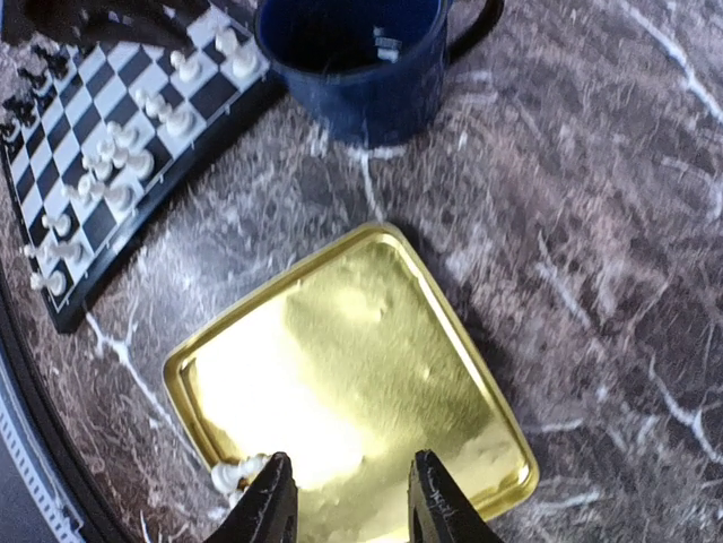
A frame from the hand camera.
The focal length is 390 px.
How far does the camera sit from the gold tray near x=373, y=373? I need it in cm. The depth is 20.8 centimetres.
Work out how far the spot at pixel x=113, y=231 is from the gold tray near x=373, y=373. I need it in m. ~0.202 metres
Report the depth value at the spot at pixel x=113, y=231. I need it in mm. Somewhere near 238 millimetres.
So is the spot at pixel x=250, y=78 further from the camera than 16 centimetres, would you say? Yes
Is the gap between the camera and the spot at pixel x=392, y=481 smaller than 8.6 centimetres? No
